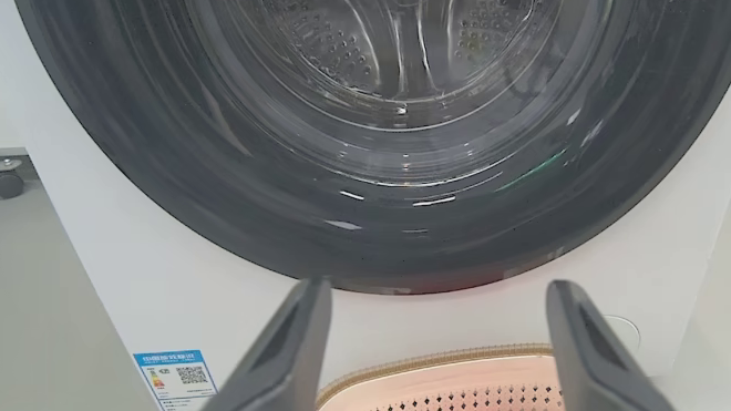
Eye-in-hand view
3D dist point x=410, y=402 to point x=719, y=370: 40.2 cm.
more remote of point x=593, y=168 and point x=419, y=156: Point x=419, y=156.
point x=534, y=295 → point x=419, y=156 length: 18.1 cm.
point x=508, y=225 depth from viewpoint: 41.4 cm.
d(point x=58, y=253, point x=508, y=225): 76.5 cm.
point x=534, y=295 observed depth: 50.7 cm.
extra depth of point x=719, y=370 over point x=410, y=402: 10.1 cm.
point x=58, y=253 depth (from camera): 91.0 cm.
